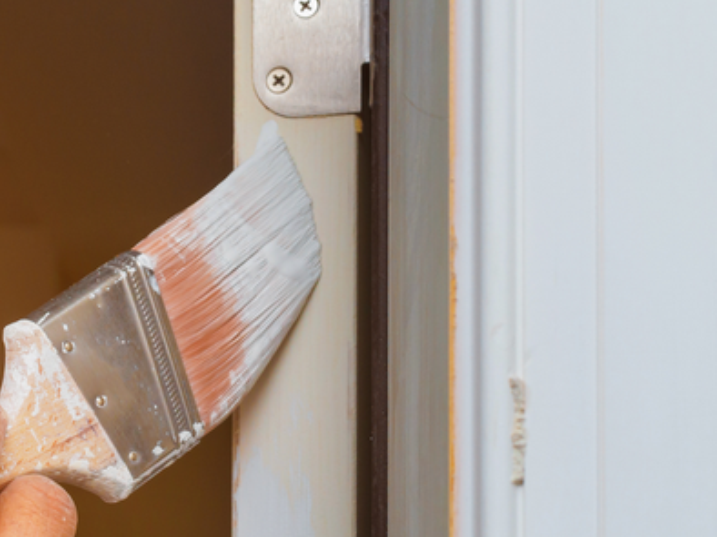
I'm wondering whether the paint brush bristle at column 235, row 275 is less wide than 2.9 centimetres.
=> No
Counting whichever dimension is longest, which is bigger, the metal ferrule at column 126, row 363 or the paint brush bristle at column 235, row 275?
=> The paint brush bristle
